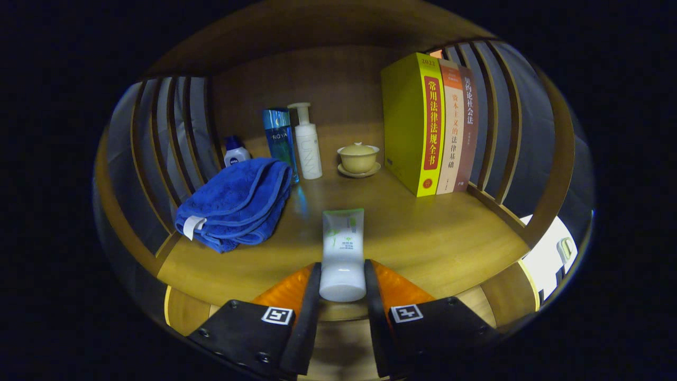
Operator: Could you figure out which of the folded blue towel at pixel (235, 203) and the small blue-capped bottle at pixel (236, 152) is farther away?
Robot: small blue-capped bottle
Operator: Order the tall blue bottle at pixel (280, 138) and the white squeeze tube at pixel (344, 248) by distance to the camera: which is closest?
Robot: white squeeze tube
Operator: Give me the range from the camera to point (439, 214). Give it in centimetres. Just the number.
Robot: 22.9
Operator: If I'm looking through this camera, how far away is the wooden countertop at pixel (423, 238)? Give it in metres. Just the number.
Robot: 0.190
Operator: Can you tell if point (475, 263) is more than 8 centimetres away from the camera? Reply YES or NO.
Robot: YES
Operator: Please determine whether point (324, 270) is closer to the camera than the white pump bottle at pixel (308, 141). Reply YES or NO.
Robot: YES
